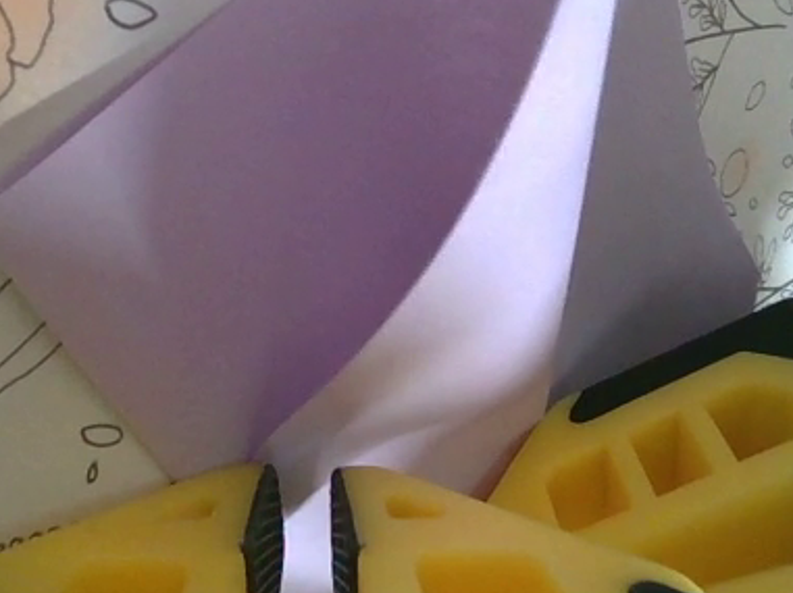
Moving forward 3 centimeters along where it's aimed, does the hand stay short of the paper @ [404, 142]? no
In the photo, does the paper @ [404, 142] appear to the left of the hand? no
